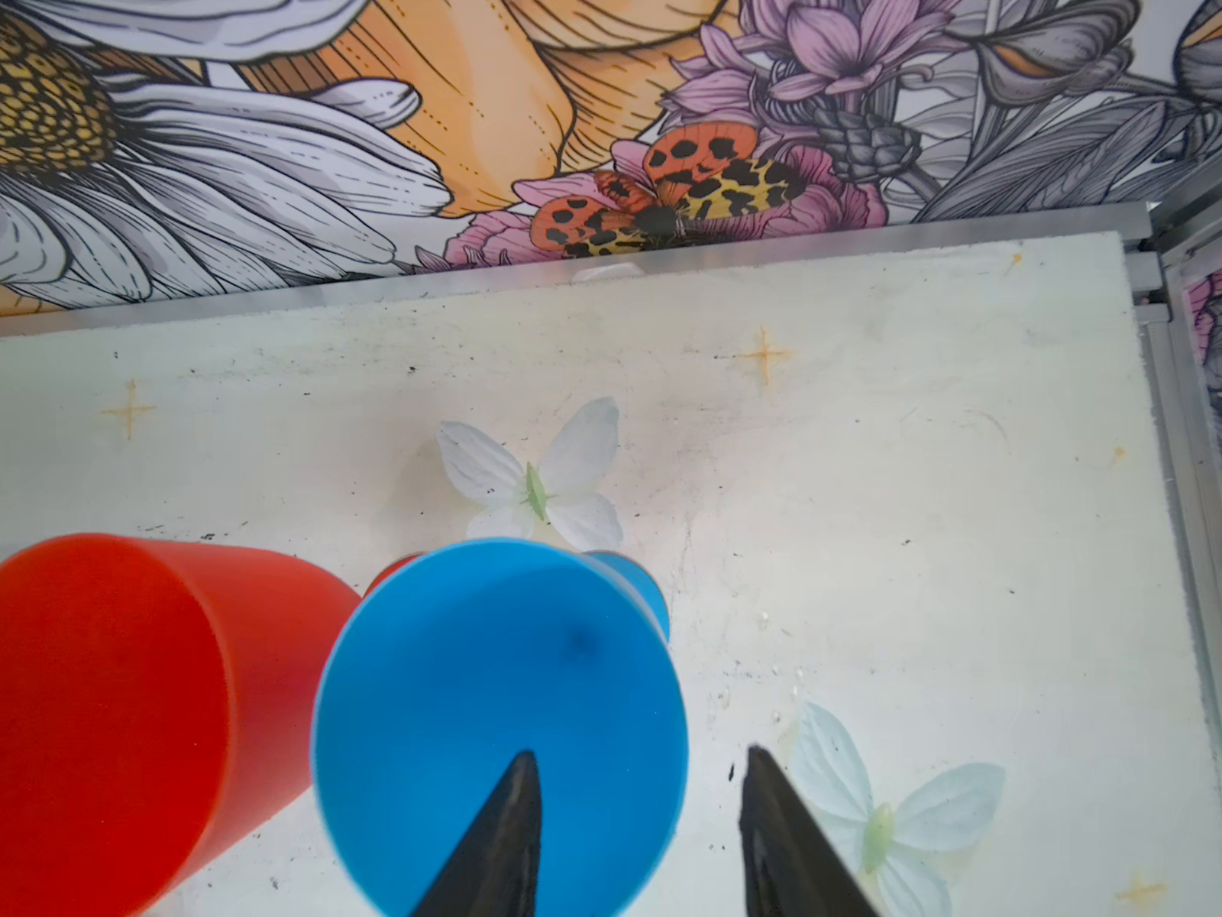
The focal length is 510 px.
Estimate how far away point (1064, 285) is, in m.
0.280
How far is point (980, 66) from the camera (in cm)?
21.1
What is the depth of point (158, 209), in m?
0.254
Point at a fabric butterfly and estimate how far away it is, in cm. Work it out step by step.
Position in the image: (703, 179)
Edge pixels: (540, 247), (752, 156)
Span in the image = sqrt((752 - 540)**2 + (247 - 156)**2) = 231 px
Actual span ~ 12.7 cm
Depth = focal length * actual span / span in the image = 510 * 12.7 / 231 = 28.0 cm
